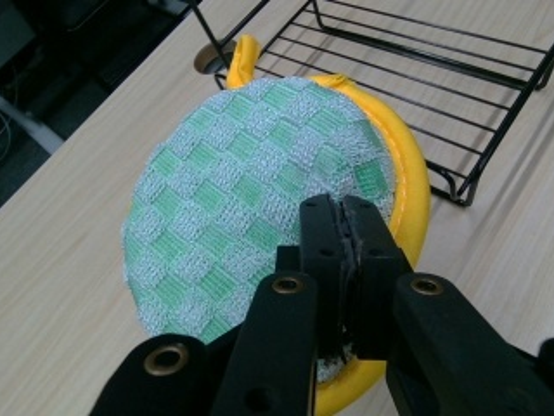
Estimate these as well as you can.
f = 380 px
What's the range from the camera to the surface at (148, 205)? Reply in plain English.
Depth: 14.9 cm.
How far from the camera would you say the surface at (4, 396) is? Reply in plain English.
I'd estimate 28.0 cm.
Is the gap between the camera and the surface at (11, 264) smaller than 20 cm? (yes/no)
No.
Along the viewing direction, how far away is the surface at (106, 377)? Reply in plain English.
26.0 cm.
What distance separates the surface at (101, 387) from the camera? Reply in plain English.
The depth is 25.8 cm.
Can you tell me whether the surface at (466, 149) or the surface at (165, 247) is closer to the camera? Reply in plain English.
The surface at (165, 247) sits closer.
how far between the surface at (11, 264) and the surface at (101, 387)
Reply in plain English.
Best guess: 15.5 cm.
